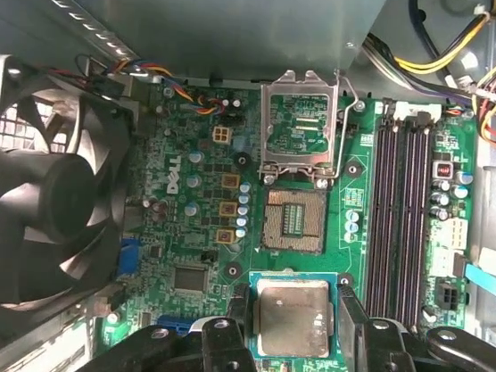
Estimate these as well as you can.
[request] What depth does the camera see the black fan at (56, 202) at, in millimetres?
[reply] Maybe 135 mm.
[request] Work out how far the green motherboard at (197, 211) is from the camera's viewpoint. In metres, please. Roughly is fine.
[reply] Close to 0.24 m.
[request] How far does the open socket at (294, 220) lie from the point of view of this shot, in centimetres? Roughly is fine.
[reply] It's roughly 24 cm from the lens.
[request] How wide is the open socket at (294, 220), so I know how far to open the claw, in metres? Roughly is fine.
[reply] Around 0.04 m, I'd say.
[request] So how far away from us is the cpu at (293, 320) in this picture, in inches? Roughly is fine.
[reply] Its depth is about 6 in.
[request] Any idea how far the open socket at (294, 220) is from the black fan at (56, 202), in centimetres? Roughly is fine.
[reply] The distance is about 14 cm.
